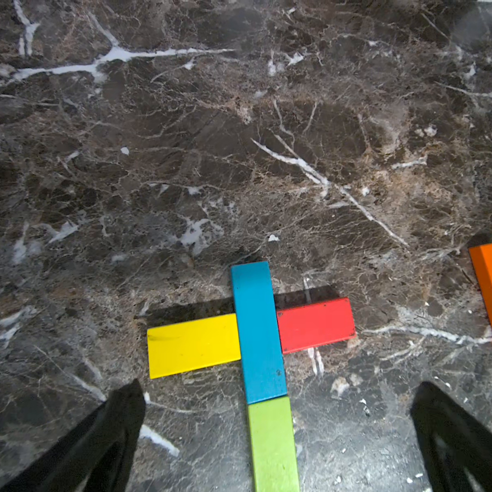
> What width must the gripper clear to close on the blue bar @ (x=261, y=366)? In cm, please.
approximately 2.8 centimeters
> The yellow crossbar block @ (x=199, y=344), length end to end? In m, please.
approximately 0.059 meters
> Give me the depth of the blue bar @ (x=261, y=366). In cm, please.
approximately 19.4 centimeters
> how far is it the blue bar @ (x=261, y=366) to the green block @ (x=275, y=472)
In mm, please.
approximately 62 millimeters
